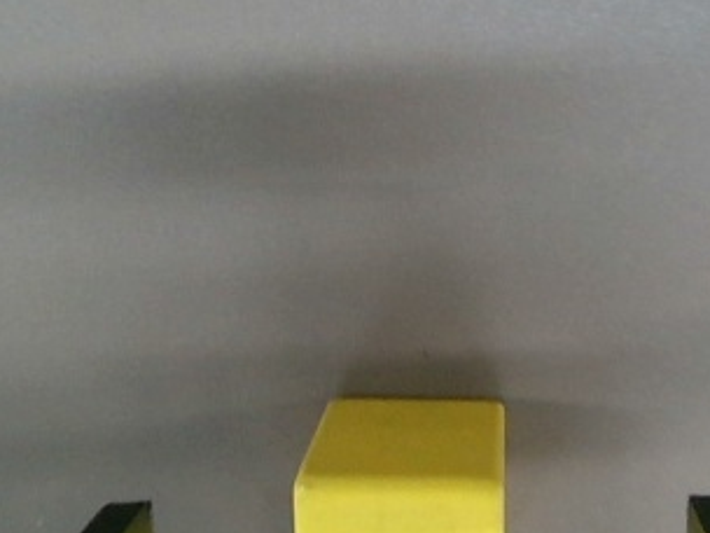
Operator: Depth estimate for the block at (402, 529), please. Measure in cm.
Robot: Approximately 21.5 centimetres.
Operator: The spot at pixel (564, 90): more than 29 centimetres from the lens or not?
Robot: No
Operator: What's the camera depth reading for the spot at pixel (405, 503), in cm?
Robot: Depth: 21.3 centimetres.
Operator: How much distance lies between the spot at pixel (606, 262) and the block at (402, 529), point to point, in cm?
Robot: Around 8.6 centimetres.
